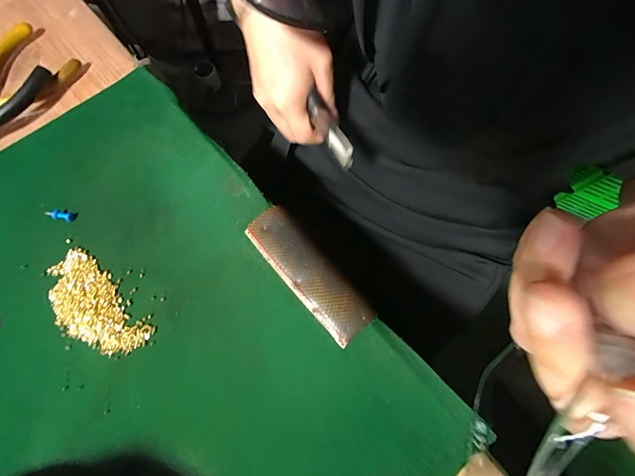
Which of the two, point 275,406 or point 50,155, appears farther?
point 50,155

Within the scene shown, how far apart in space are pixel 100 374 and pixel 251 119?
1216mm

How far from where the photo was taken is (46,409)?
0.21 m

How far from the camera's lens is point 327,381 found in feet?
0.73

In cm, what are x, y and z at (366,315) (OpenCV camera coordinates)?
(3.6, 5.8, 23.0)

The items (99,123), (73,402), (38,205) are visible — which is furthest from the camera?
(99,123)

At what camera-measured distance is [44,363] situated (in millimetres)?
221

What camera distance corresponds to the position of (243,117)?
1.26 m

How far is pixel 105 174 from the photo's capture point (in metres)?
0.27

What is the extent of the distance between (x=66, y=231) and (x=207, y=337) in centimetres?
14.5

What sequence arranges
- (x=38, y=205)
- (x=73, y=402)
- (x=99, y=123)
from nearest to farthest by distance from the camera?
(x=73, y=402)
(x=38, y=205)
(x=99, y=123)

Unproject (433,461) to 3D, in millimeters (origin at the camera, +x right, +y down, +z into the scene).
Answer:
(76, 148, 205)

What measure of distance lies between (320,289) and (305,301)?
15 mm

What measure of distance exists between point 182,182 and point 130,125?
0.250ft

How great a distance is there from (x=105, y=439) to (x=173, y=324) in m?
0.08

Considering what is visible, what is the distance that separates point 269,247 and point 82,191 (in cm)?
16.7

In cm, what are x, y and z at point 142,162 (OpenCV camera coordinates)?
(-15.1, -6.5, 26.8)

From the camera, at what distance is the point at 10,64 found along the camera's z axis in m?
0.29

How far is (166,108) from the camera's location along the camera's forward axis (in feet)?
0.93

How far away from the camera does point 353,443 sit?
209 mm

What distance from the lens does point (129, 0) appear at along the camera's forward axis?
38.07 inches

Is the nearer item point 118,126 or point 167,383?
point 167,383

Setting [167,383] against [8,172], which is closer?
[167,383]
